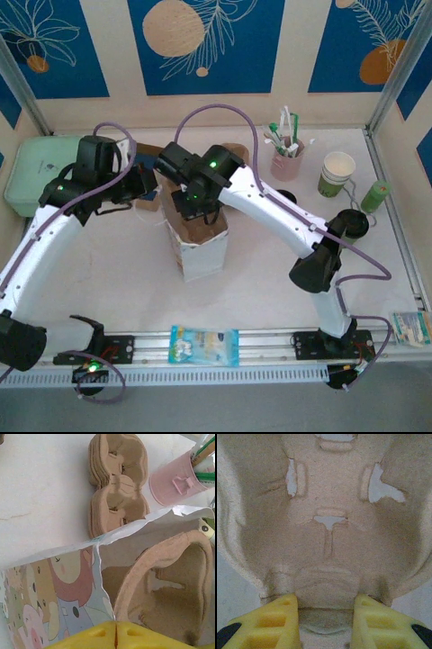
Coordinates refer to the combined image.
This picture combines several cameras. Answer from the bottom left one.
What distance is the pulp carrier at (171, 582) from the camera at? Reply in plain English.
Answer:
19.4 centimetres, roughly.
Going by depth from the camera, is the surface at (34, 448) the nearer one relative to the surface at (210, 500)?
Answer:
yes
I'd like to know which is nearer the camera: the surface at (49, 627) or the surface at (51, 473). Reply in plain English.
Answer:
Going with the surface at (49, 627).
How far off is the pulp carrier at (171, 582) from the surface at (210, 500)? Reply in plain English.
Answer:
I get 56.9 centimetres.
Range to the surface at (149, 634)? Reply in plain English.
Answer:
Depth: 7.7 centimetres.
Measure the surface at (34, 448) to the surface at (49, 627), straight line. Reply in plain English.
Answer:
They're about 32.9 centimetres apart.
